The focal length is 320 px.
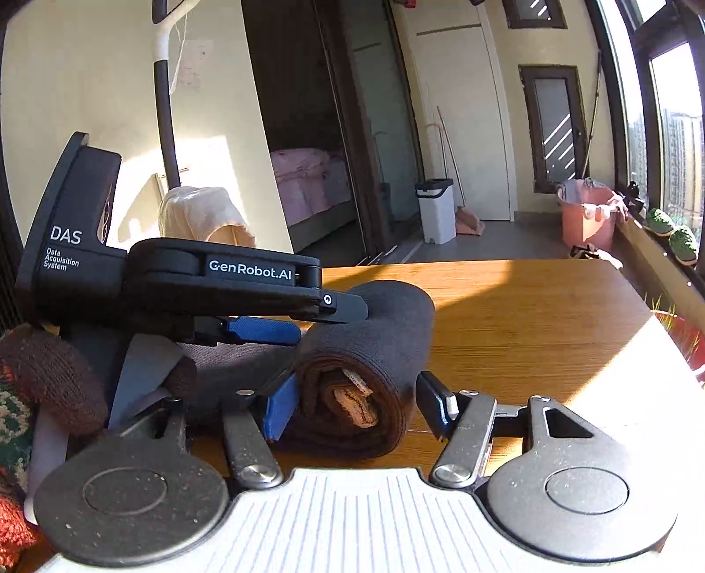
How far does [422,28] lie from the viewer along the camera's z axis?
5.813ft

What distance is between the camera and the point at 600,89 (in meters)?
1.418

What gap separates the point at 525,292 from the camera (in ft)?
1.030

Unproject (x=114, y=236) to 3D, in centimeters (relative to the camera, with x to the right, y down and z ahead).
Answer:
(-52.7, -13.9, 56.8)

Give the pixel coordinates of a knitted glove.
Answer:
(49, 379)

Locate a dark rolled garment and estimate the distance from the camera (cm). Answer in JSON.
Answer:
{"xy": [375, 353], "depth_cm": 12.8}

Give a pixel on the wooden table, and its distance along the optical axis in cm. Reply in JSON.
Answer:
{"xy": [529, 335], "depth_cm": 25.0}

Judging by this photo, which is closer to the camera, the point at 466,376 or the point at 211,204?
the point at 466,376

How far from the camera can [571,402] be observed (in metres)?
0.176

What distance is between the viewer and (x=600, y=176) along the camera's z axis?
5.699ft

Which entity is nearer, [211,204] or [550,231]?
[211,204]

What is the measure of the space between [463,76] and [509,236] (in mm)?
1197

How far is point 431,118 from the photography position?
6.875 ft

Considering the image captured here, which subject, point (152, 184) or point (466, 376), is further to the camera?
point (152, 184)

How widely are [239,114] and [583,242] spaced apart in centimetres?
175.4

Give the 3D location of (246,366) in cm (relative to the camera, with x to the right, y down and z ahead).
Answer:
(-9.5, 5.8, 27.1)

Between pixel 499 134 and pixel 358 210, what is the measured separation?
121.0cm

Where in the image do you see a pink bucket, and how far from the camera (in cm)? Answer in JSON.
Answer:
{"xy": [586, 216], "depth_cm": 142.0}

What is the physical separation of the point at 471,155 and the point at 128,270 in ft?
7.907

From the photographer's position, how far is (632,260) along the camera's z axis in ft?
4.103

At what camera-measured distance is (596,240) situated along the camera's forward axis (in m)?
1.454
